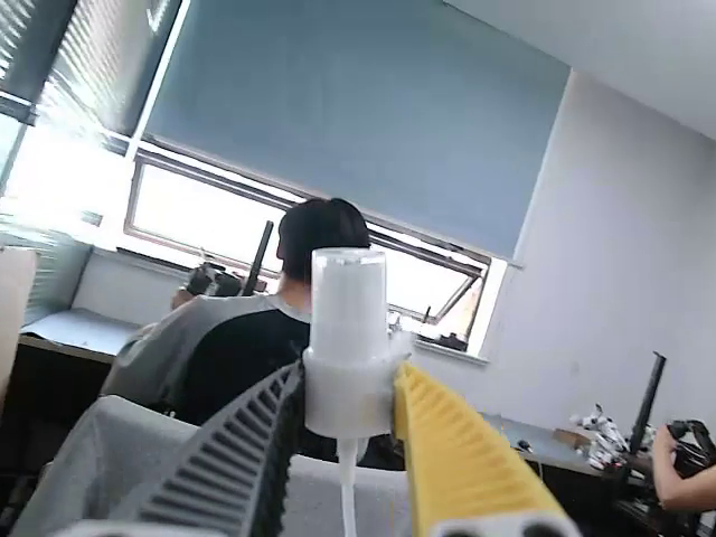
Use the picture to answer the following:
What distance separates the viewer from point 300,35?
224.1 centimetres

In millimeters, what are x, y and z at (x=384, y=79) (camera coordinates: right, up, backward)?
(113, 896, -2364)

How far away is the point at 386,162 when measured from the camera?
2.41 meters

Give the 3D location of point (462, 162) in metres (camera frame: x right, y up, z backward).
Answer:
(0.512, 0.544, -2.524)

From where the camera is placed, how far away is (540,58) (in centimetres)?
259.8

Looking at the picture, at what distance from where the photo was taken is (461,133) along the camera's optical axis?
2.50 meters

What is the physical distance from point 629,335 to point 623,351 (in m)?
0.10

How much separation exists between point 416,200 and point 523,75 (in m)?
0.85

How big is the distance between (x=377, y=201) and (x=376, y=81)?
55.6 cm

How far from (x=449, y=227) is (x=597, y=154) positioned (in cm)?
101.8

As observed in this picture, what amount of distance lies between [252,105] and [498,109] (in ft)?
4.00

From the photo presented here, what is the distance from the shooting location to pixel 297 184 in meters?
2.29

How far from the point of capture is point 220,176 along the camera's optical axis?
7.347 feet

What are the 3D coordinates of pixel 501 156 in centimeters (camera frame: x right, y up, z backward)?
(72.3, 59.1, -258.4)

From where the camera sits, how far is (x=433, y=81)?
2.43m

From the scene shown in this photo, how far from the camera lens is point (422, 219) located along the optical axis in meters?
2.48

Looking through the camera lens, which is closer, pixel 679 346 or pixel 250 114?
pixel 250 114

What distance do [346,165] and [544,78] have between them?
1.16 metres

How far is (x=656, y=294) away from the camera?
3009mm
